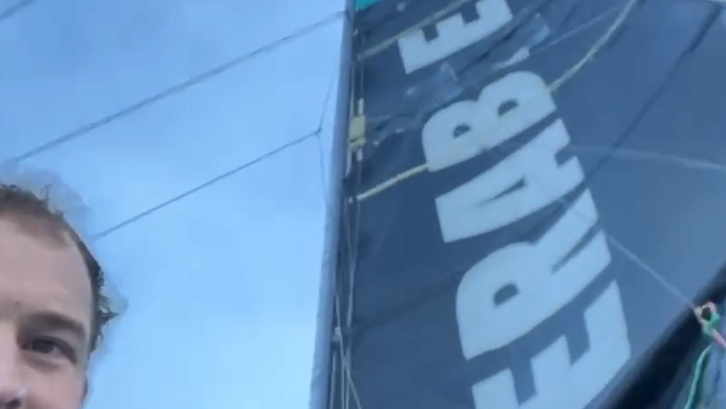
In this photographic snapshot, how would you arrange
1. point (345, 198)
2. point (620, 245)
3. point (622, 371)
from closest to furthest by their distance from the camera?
point (622, 371), point (620, 245), point (345, 198)

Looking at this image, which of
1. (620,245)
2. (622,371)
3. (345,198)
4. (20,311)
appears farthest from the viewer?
(345,198)

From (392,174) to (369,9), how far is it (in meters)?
0.46

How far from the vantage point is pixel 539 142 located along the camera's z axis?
196cm

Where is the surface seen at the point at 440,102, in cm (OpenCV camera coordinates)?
(14, -19, 211)

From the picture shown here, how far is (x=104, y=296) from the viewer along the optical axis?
0.56 metres

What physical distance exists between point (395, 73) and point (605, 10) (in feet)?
1.35

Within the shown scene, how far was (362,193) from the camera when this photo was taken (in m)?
2.00

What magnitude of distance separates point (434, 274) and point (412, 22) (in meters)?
0.63

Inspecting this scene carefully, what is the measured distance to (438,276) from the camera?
1.87 meters

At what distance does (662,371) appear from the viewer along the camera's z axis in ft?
3.61

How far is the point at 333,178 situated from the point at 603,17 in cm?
55

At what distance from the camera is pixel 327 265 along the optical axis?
188 cm

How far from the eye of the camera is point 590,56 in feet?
6.37

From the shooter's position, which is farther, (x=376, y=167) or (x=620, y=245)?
(x=376, y=167)

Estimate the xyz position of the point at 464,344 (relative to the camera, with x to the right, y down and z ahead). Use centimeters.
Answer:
(16, 22, 175)

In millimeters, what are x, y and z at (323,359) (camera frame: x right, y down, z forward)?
(-61, 239, 1756)

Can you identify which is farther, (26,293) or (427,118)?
(427,118)

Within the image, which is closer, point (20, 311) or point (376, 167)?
point (20, 311)

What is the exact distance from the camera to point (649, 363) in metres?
1.12

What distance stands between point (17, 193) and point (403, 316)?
4.54 ft

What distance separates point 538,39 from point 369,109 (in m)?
0.33

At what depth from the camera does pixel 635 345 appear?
59.7 inches
